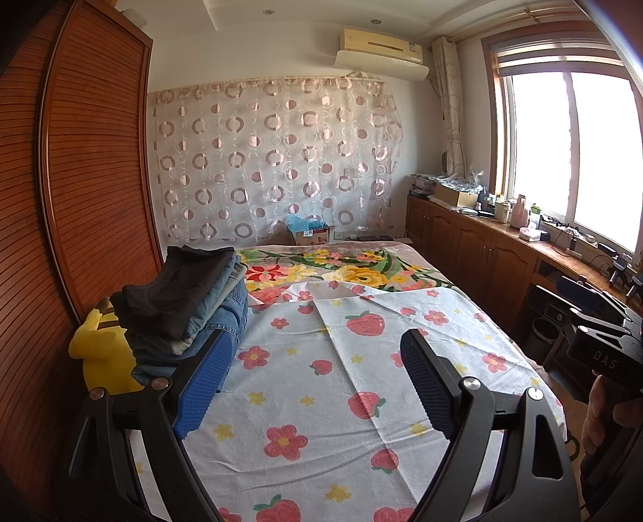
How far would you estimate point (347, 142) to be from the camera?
6.564 ft

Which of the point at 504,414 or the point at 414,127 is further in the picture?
the point at 414,127

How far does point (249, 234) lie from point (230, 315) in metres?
1.904

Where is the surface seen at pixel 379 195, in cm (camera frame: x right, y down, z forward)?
(62.0, -71.3, 223.0)

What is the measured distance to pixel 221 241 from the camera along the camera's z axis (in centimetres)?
216.8

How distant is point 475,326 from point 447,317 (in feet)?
0.226

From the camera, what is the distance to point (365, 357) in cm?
39.4

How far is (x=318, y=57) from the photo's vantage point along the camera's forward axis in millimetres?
1629

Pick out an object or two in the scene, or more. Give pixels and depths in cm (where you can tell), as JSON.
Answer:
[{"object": "yellow plush toy", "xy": [103, 357]}, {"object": "white strawberry sheet", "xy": [322, 382], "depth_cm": 34.9}]

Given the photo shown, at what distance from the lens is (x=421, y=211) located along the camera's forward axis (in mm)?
2093

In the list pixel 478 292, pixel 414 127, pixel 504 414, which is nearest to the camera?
pixel 504 414

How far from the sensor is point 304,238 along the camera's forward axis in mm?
2027

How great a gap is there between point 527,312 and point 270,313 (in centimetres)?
158.3

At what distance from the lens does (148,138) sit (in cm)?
164.8

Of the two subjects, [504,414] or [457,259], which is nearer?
[504,414]

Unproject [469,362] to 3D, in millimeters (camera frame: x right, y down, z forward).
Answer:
(275, 163, 356)

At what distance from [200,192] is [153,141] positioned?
70.6cm

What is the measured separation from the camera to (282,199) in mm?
2124
